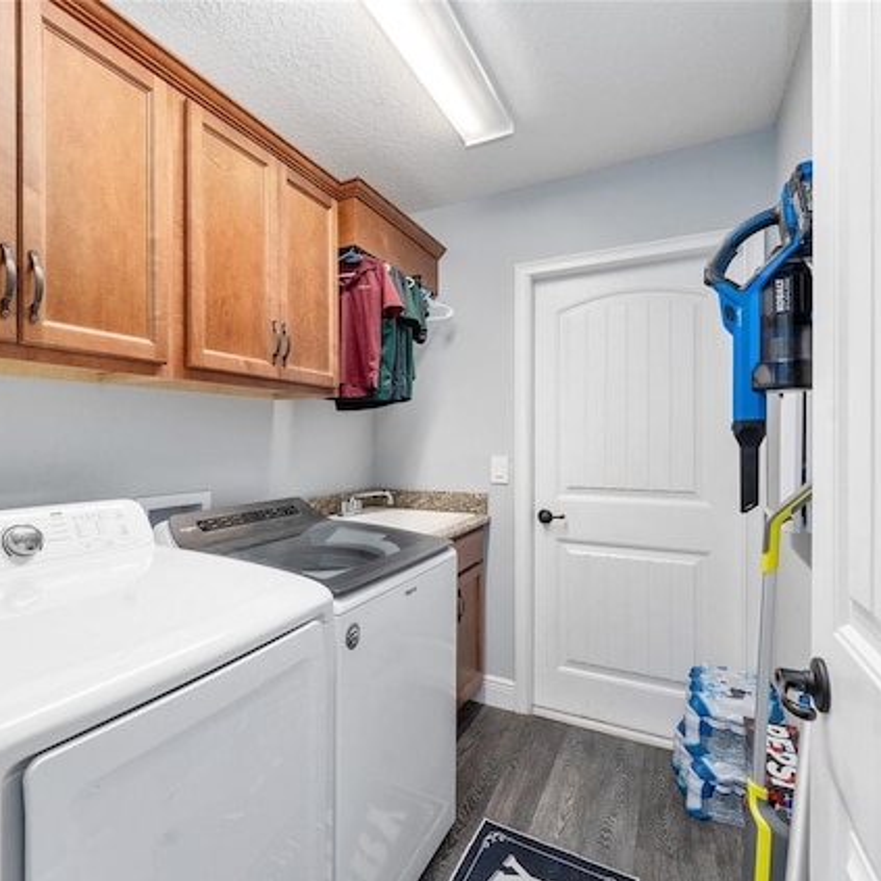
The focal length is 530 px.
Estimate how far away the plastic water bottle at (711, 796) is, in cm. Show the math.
Edge pixels: (708, 757), (708, 821)
True size ≈ 22.4 cm
Size in the image = 821 - 757 = 64 px
Distance = focal length * true size / size in the image = 530 * 22.4 / 64 = 185.5 cm
